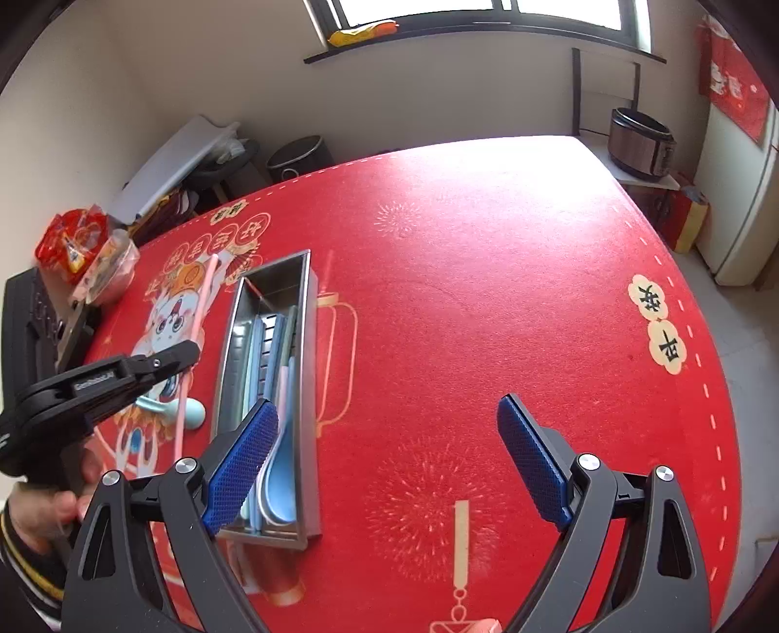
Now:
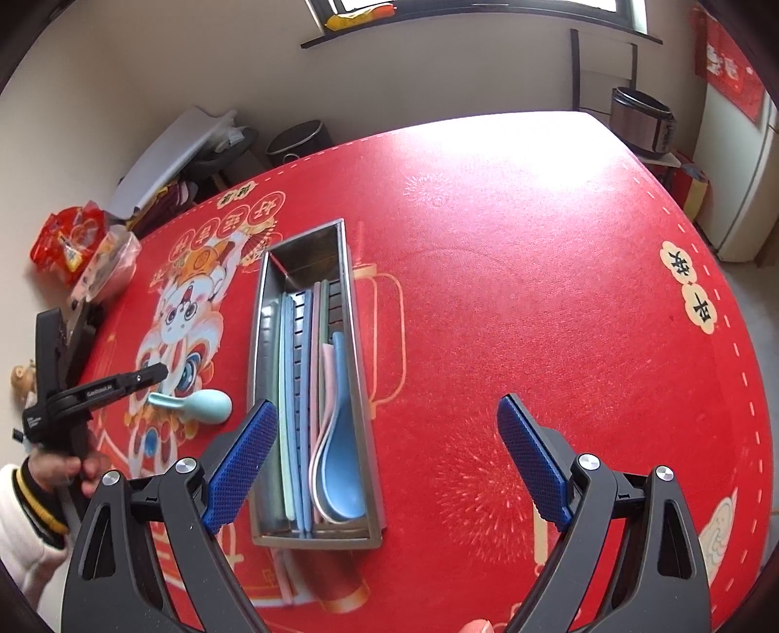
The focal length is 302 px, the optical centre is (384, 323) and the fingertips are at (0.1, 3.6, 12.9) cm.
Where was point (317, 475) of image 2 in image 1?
[262, 483]
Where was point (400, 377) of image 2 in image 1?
[345, 401]
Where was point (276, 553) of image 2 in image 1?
[230, 545]
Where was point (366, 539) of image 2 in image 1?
[294, 541]
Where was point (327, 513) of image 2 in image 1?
[269, 516]
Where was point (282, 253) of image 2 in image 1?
[257, 278]
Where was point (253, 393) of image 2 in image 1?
[218, 405]
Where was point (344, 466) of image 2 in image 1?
[284, 477]
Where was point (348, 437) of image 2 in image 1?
[288, 452]
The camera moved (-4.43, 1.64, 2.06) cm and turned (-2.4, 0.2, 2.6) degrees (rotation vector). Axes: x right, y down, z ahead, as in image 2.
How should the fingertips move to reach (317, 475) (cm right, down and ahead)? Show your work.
In image 1: (262, 483)
Lens distortion: too large to triangulate
Depth ≈ 18.0 cm
Right of the camera ≈ -4.5 cm
Down from the camera ≈ 10.2 cm
Offset = (right, down, depth) − fingertips = (-4.5, 10.2, 18.0) − (0.1, 3.6, 12.9) = (-4.6, 6.6, 5.1) cm
Between the fingers? no
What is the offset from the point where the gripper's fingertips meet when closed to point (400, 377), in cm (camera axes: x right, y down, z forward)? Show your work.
In image 1: (345, 401)
Lens distortion: small
Corrected for the turn = (345, 401) rotated by (2.4, -0.2, -2.6) degrees = (348, 389)
Parallax in x = 348 − 400 = -52 px
Pixels from centre = 348 − 384 = -36 px
Depth = (focal length × move right − pixels from centre × move ahead) ÷ parallax = (302 × (-4.43) − (-36) × 2.06) ÷ (-52) = (-1337.86 − (-74.16)) ÷ (-52) = -1263.7 ÷ (-52) = 24.3 cm
Right of the camera = (x − centre x) × depth ÷ focal length = (400 − 384) × 24.3 ÷ 302 = 1.3 cm
Down from the camera = (y − centre y) × depth ÷ focal length = (377 − 323) × 24.3 ÷ 302 = 4.3 cm
Offset = (right, down, depth) − fingertips = (1.3, 4.3, 24.3) − (0.1, 3.6, 12.9) = (1.2, 0.7, 11.4) cm
Between the fingers? no
